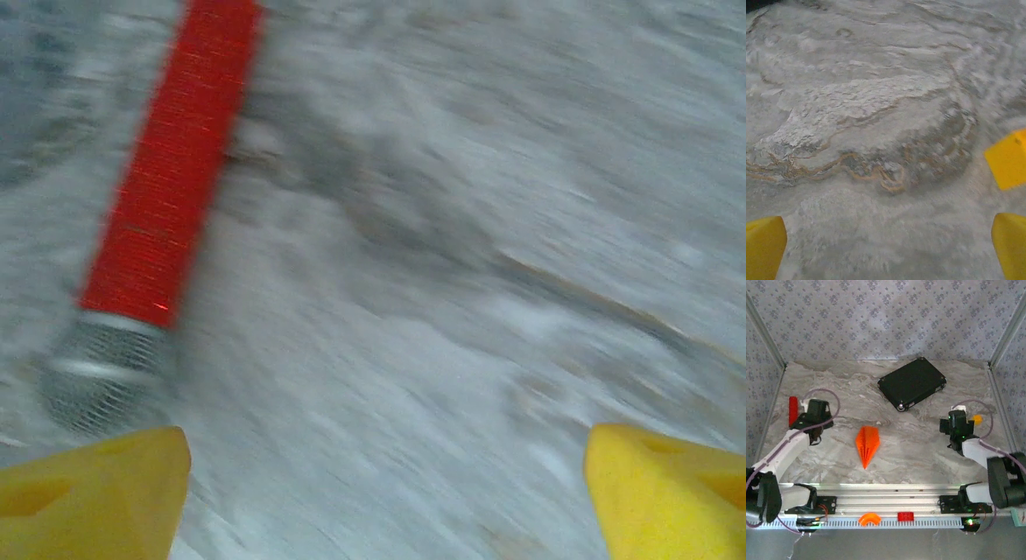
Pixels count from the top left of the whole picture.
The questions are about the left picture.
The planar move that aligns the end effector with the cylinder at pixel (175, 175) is 97 mm left and 25 mm up.
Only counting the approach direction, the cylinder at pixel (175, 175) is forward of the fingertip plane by 142 mm.
